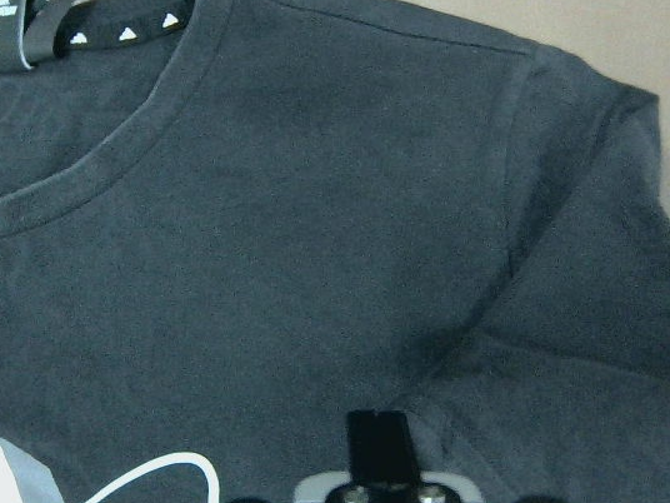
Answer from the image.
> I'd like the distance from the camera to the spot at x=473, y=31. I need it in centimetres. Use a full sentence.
Along the camera's viewing axis, the spot at x=473, y=31 is 24.0 cm out.
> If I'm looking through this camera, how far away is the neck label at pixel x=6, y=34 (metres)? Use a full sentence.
From the lens, the neck label at pixel x=6, y=34 is about 0.228 m away.
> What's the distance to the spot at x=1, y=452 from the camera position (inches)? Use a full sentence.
Along the camera's viewing axis, the spot at x=1, y=452 is 8.2 in out.
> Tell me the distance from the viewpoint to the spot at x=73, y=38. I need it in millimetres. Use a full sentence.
The estimated depth of the spot at x=73, y=38 from the camera is 232 mm.
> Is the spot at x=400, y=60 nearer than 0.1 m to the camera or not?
nope
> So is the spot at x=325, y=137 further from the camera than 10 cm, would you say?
yep
